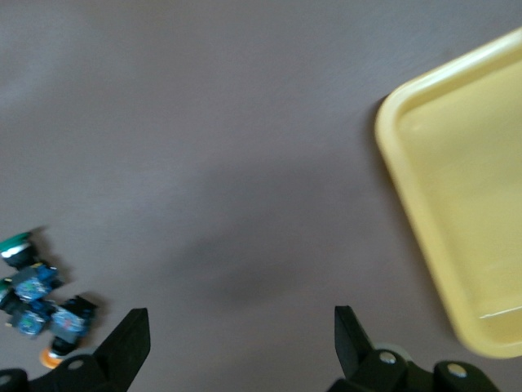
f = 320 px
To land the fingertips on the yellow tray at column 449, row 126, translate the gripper 0.18 m to the right, 0.11 m up and 0.13 m forward.
